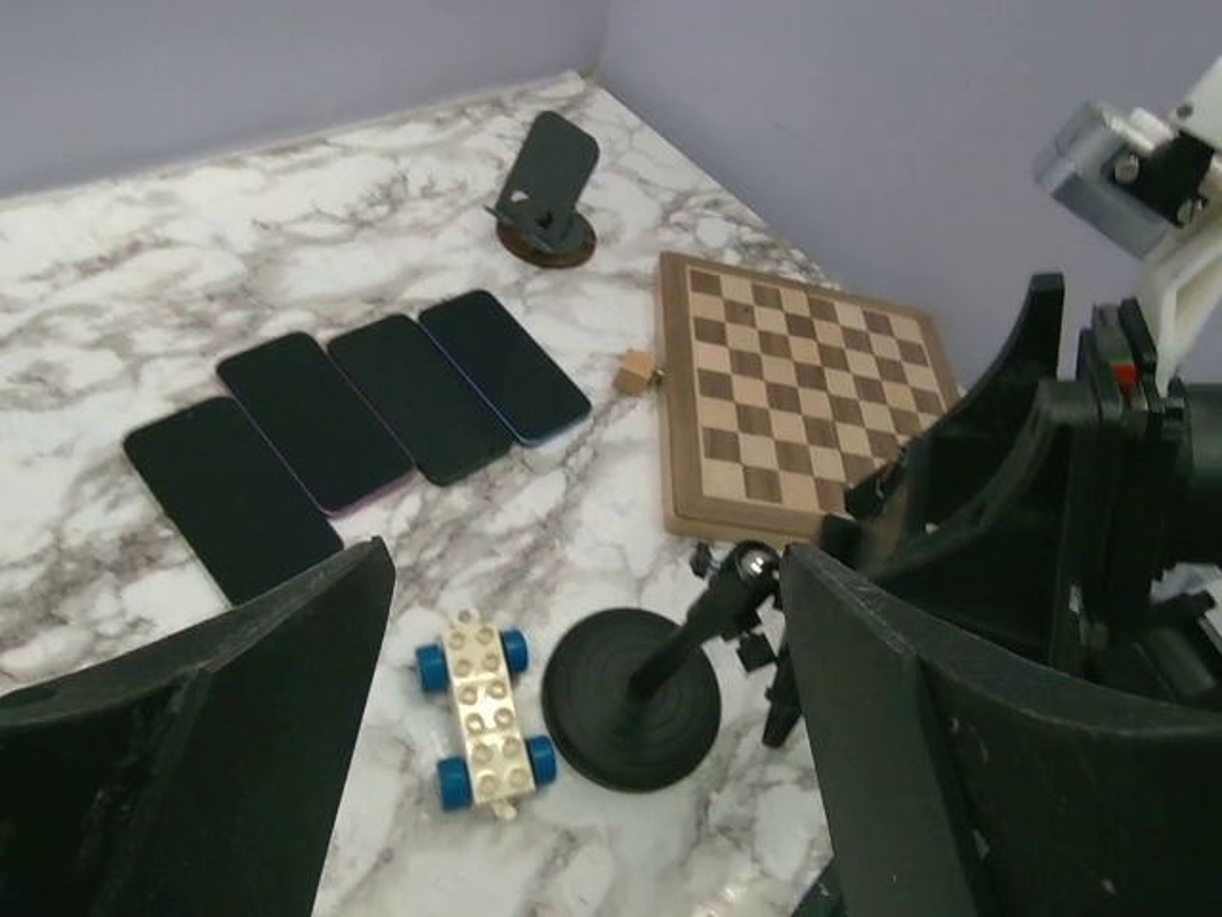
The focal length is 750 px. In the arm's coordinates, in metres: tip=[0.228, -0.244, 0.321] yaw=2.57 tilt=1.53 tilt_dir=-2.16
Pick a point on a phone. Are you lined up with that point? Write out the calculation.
Phone: at (510, 371)
Spot straight below the gripper: (435, 853)
Error right in the image ≈ 0.009 m
Error up in the image ≈ 0.332 m
Image right, in the arm's axes = (cos(yaw), sin(yaw)) = (cos(2.57), sin(2.57)) = (-0.841, 0.541)
Image up, in the arm's axes = (-sin(yaw), cos(yaw)) = (-0.541, -0.841)
Move = error right × image right + error up × image up = 0.009 × (-0.841, 0.541) + 0.332 × (-0.541, -0.841) = (-0.187, -0.274) m
Target = tip + move = (0.228, -0.244) + (-0.187, -0.274) = (0.041, -0.518) m
Distance to move = √((-0.187)² + (-0.274)²) = 0.332 m
Lined up (within 0.02 m)? 0.332 ≥ 0.02, so no
